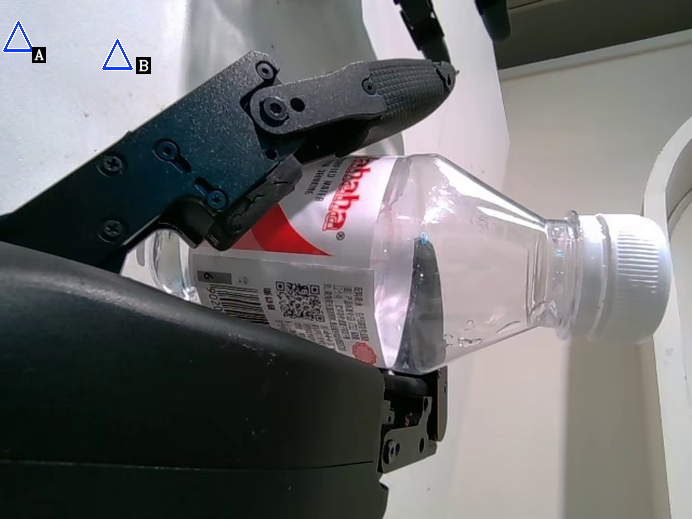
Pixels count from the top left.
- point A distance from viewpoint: 5 inches.
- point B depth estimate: 7 inches.
